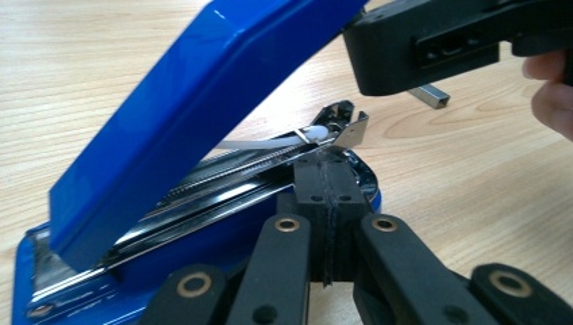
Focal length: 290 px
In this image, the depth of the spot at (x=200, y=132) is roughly 7 centimetres.
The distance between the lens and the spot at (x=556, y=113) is 10 centimetres.
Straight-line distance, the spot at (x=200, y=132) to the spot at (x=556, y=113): 12 centimetres.
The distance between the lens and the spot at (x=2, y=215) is 12 centimetres.
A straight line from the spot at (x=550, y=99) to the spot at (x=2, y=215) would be 21 centimetres long.
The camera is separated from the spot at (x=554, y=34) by 7 centimetres.
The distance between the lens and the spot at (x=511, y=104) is 22 centimetres.
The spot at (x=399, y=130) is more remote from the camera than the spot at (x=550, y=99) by 8 centimetres.
